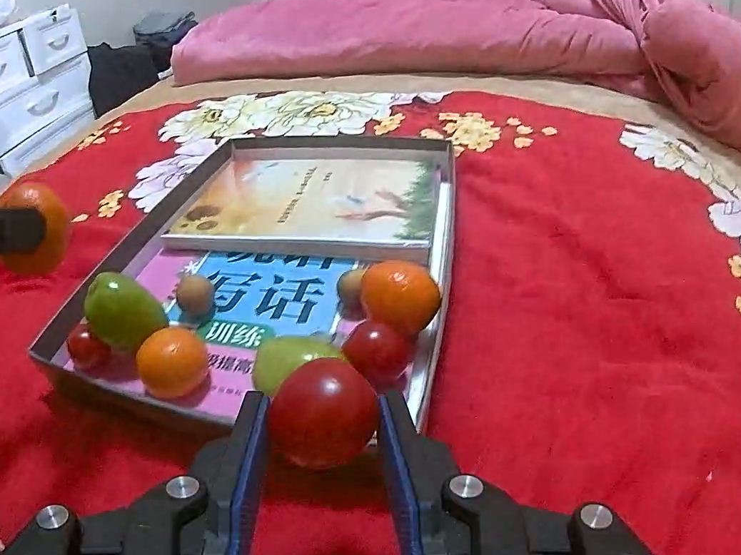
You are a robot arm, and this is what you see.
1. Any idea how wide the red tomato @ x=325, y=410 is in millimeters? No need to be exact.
approximately 30 mm
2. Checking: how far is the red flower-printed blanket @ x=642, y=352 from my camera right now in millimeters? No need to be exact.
approximately 201 mm
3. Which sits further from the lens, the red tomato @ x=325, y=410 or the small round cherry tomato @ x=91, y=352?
the small round cherry tomato
